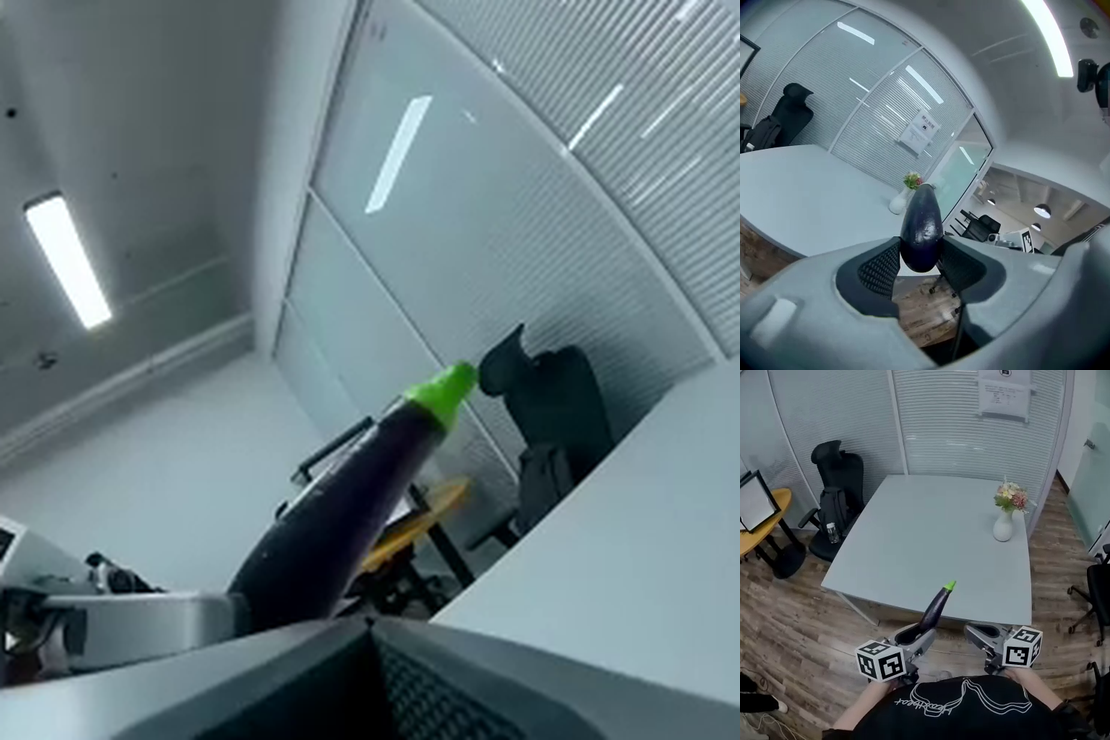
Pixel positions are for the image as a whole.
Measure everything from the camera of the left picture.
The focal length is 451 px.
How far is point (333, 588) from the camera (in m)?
0.17
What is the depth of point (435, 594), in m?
2.66
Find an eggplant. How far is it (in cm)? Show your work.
Pixel: (342, 504)
Endpoints: (322, 476), (386, 520)
Size in pixels = √((386 − 322)² + (520 − 476)²) = 78 px
True size ≈ 3.0 cm
Depth = focal length × true size / size in pixels = 451 × 3.0 / 78 = 17.3 cm
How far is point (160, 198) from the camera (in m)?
3.38
